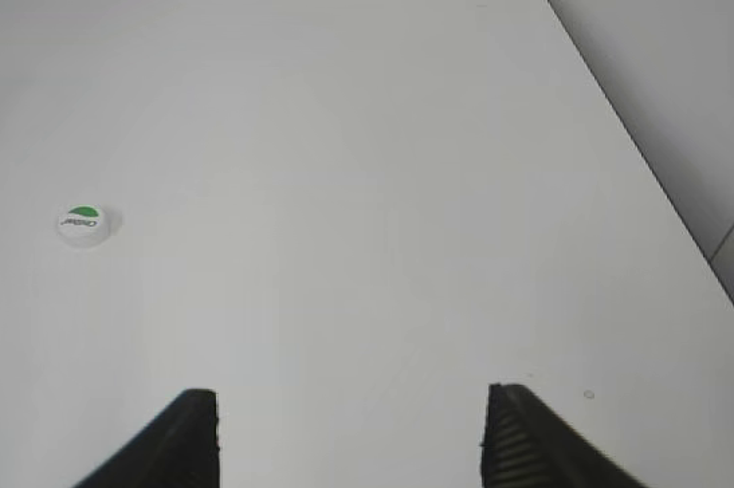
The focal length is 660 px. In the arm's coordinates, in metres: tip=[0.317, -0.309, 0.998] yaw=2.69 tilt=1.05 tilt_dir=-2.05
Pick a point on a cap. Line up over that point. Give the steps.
Cap: at (85, 223)
Going straight down, the gripper lands: below the image
Offset right in the image ≈ -0.166 m
Offset up in the image ≈ 0.263 m
Image right, in the arm's axes = (cos(yaw), sin(yaw)) = (cos(2.69), sin(2.69)) = (-0.900, 0.436)
Image up, in the arm's axes = (-sin(yaw), cos(yaw)) = (-0.436, -0.900)
Move = offset right × image right + offset up × image up = -0.166 × (-0.900, 0.436) + 0.263 × (-0.436, -0.900) = (0.035, -0.309) m
Goal = tip + move = (0.317, -0.309) + (0.035, -0.309) = (0.352, -0.618) m
Length of the move = √(0.035² + (-0.309)²) = 0.311 m
Lined up before the move (within 0.02 m)? 0.311 ≥ 0.02, so no
